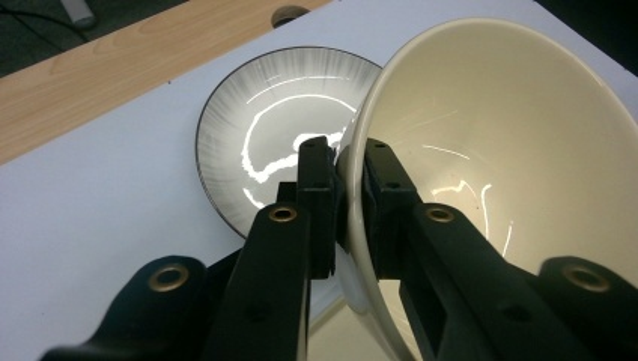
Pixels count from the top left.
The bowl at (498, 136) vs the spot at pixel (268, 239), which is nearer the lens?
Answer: spot at pixel (268, 239)
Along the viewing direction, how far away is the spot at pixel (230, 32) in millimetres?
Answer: 341
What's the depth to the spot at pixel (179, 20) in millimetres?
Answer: 341
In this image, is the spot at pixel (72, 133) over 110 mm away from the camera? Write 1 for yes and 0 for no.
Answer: 1
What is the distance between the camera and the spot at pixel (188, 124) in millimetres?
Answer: 274
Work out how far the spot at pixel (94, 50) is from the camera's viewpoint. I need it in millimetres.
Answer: 315
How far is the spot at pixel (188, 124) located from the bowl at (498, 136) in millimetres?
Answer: 233
